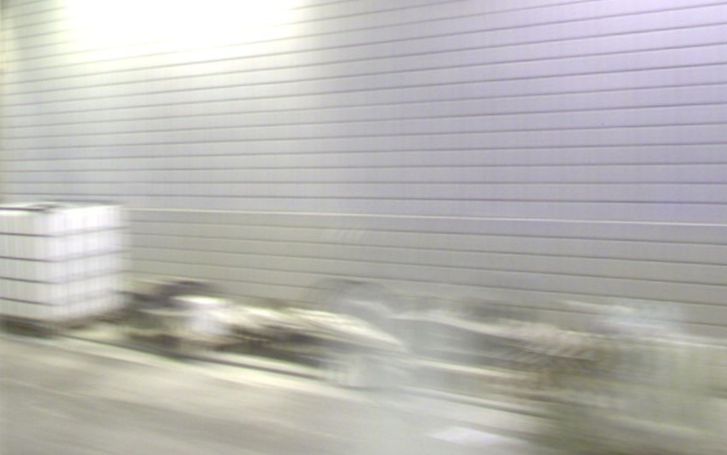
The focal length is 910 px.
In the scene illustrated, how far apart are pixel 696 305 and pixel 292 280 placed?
3.10 meters

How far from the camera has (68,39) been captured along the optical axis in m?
9.29

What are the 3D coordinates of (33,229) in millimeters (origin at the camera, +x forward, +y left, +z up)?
(7838, 2963, -29)

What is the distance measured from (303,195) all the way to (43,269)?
243 centimetres

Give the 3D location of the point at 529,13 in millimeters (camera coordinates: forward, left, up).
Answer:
(6891, -1177, 1518)

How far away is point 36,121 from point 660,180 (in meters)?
6.38

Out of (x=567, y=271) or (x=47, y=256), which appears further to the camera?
(x=47, y=256)

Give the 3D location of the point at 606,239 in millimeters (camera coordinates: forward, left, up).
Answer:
(6646, -1596, -65)

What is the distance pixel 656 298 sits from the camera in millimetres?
5868

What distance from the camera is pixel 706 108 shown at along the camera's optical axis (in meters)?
6.37

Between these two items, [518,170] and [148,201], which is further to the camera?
[148,201]

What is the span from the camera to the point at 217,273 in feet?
27.4

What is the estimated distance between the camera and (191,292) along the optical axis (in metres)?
7.80

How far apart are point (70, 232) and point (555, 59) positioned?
14.3ft

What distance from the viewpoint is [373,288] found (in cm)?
731

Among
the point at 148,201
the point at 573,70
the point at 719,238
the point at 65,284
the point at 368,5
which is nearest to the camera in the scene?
the point at 719,238

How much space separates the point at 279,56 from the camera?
7.99 meters

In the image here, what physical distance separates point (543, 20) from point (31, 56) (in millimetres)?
5688

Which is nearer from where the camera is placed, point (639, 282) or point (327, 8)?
point (639, 282)

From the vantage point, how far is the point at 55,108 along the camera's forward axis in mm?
9482

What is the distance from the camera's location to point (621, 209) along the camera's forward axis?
670 centimetres

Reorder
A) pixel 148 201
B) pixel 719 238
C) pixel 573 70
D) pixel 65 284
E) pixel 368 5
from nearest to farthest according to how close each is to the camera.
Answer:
pixel 719 238
pixel 573 70
pixel 368 5
pixel 65 284
pixel 148 201

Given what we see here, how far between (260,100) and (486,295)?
262 cm
